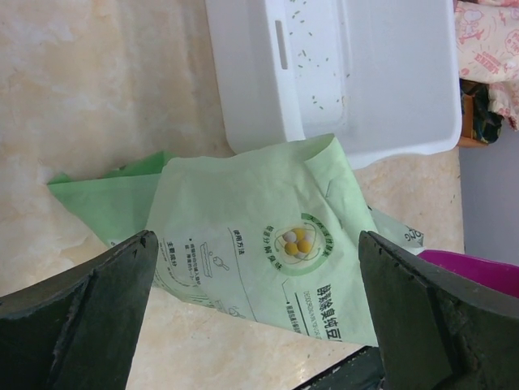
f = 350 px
Query: What is the forward (approach-axis) distance from the jaw tips to the magenta scoop? A rough figure will do.
Result: 2in.
Query: If the gripper were to line up with the magenta scoop, would it shift left or right?
(a) right (b) left
Result: (a)
